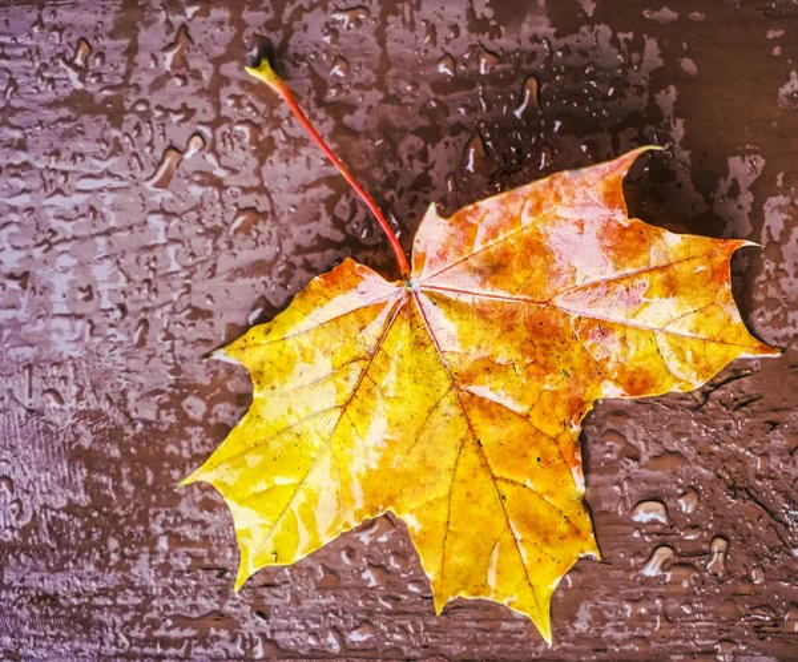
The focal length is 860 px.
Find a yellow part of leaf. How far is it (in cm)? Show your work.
Location: (471, 383)
Edge pixels: (236, 527), (742, 243)
Size in pixels = √((742 − 236)² + (527 − 243)²) = 580 px
Real size ≈ 11.1 cm
Distance = focal length × real size / size in pixels = 860 × 11.1 / 580 = 16.5 cm
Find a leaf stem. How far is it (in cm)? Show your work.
Location: (306, 125)
Edge pixels: (261, 61), (407, 277)
Size in pixels = √((407 − 261)² + (277 − 61)²) = 261 px
Real size ≈ 4.9 cm
Distance = focal length × real size / size in pixels = 860 × 4.9 / 261 = 16.1 cm
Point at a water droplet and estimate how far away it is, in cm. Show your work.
Location: (174, 161)
Edge pixels: (150, 185), (201, 136)
Size in pixels = √((201 − 150)² + (185 − 136)²) = 71 px
Real size ≈ 1.5 cm
Distance = focal length × real size / size in pixels = 860 × 1.5 / 71 = 18.2 cm
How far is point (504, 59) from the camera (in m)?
0.181
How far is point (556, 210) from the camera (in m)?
0.160
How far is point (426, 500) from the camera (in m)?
0.167
